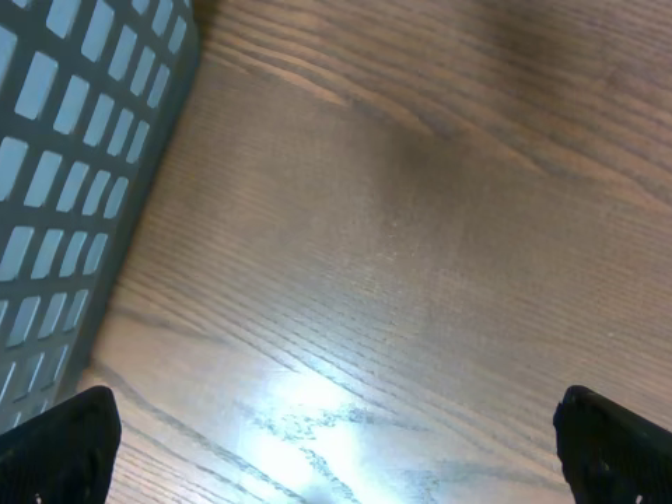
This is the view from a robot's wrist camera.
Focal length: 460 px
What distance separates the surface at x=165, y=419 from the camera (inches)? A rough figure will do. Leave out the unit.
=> 12
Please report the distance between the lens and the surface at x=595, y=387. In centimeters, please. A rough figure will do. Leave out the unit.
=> 28
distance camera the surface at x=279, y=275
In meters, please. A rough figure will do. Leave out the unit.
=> 0.31
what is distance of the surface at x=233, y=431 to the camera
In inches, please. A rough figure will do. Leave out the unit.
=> 12
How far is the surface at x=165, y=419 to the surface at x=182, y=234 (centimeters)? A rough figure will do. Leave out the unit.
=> 13
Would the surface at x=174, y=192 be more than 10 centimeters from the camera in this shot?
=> Yes
